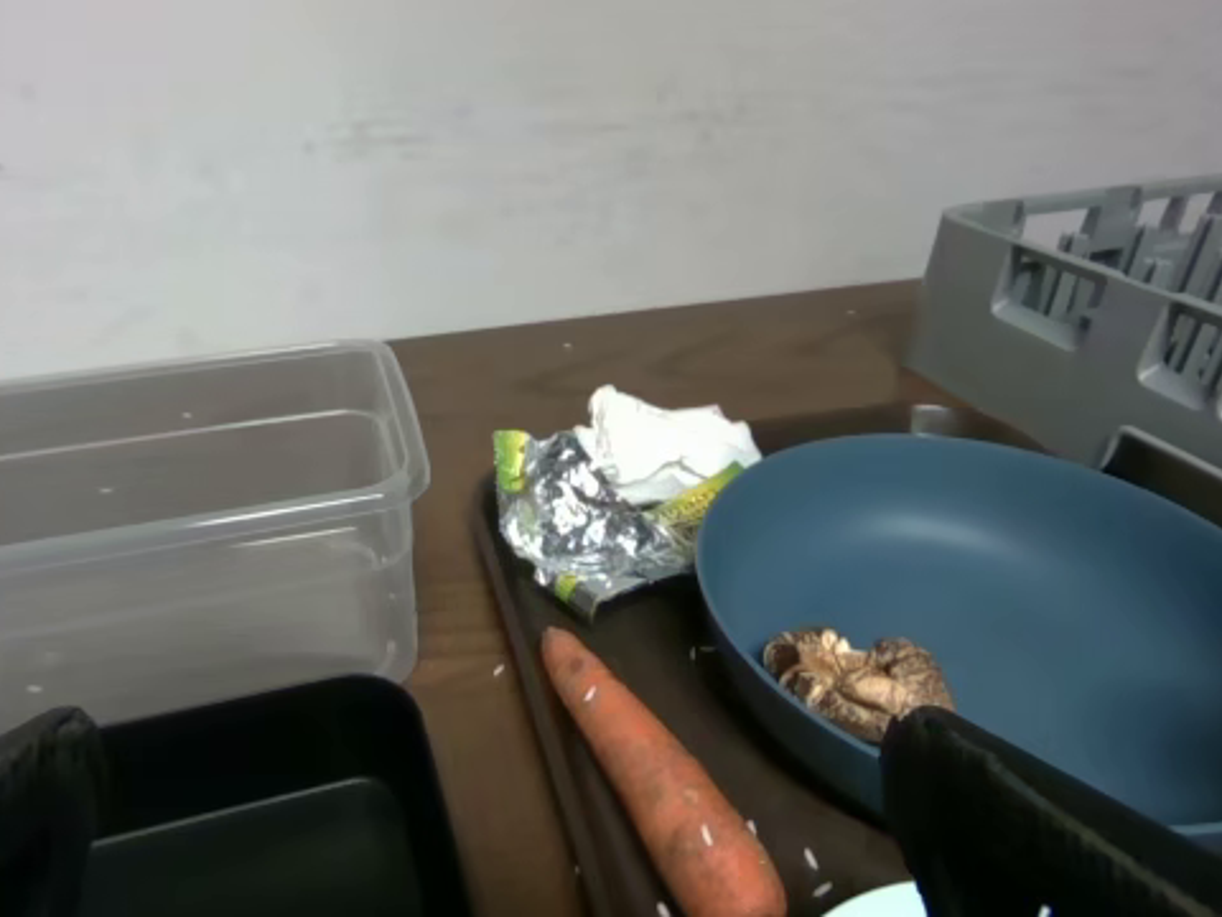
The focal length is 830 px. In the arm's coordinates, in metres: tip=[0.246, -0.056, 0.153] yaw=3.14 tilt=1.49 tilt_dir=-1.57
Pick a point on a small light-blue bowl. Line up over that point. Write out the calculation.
Small light-blue bowl: at (1108, 622)
Where the gripper would land: below the image
Error right in the image ≈ 0.239 m
Error up in the image ≈ 0.180 m
Image right, in the arm's axes = (cos(yaw), sin(yaw)) = (cos(3.14), sin(3.14)) = (-1.000, 0.002)
Image up, in the arm's axes = (-sin(yaw), cos(yaw)) = (-0.002, -1.000)
Move = error right × image right + error up × image up = 0.239 × (-1.000, 0.002) + 0.180 × (-0.002, -1.000) = (-0.239, -0.180) m
Target = tip + move = (0.246, -0.056) + (-0.239, -0.180) = (0.007, -0.236) m
Distance to move = √((-0.239)² + (-0.180)²) = 0.299 m
Already lined up (within 0.02 m)? 0.299 ≥ 0.02, so no
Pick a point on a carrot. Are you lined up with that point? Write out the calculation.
Carrot: at (716, 869)
Where the gripper would land: below the image
Error right in the image ≈ 0.057 m
Error up in the image ≈ 0.070 m
Image right, in the arm's axes = (cos(yaw), sin(yaw)) = (cos(3.14), sin(3.14)) = (-1.000, 0.002)
Image up, in the arm's axes = (-sin(yaw), cos(yaw)) = (-0.002, -1.000)
Move = error right × image right + error up × image up = 0.057 × (-1.000, 0.002) + 0.070 × (-0.002, -1.000) = (-0.057, -0.070) m
Target = tip + move = (0.246, -0.056) + (-0.057, -0.070) = (0.189, -0.126) m
Distance to move = √((-0.057)² + (-0.070)²) = 0.090 m
Lined up (within 0.02 m)? 0.090 ≥ 0.02, so no
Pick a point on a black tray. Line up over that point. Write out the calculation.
Black tray: at (276, 816)
Where the gripper would land: below the image
Error right in the image ≈ -0.076 m
Error up in the image ≈ 0.108 m
Image right, in the arm's axes = (cos(yaw), sin(yaw)) = (cos(3.14), sin(3.14)) = (-1.000, 0.002)
Image up, in the arm's axes = (-sin(yaw), cos(yaw)) = (-0.002, -1.000)
Move = error right × image right + error up × image up = -0.076 × (-1.000, 0.002) + 0.108 × (-0.002, -1.000) = (0.076, -0.108) m
Target = tip + move = (0.246, -0.056) + (0.076, -0.108) = (0.322, -0.164) m
Distance to move = √(0.076² + (-0.108)²) = 0.132 m
Already lined up (within 0.02 m)? 0.132 ≥ 0.02, so no
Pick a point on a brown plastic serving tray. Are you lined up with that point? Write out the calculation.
Brown plastic serving tray: at (650, 632)
Where the gripper would land: below the image
Error right in the image ≈ 0.060 m
Error up in the image ≈ 0.190 m
Image right, in the arm's axes = (cos(yaw), sin(yaw)) = (cos(3.14), sin(3.14)) = (-1.000, 0.002)
Image up, in the arm's axes = (-sin(yaw), cos(yaw)) = (-0.002, -1.000)
Move = error right × image right + error up × image up = 0.060 × (-1.000, 0.002) + 0.190 × (-0.002, -1.000) = (-0.060, -0.190) m
Target = tip + move = (0.246, -0.056) + (-0.060, -0.190) = (0.186, -0.246) m
Distance to move = √((-0.060)² + (-0.190)²) = 0.199 m
Lined up (within 0.02 m)? 0.199 ≥ 0.02, so no
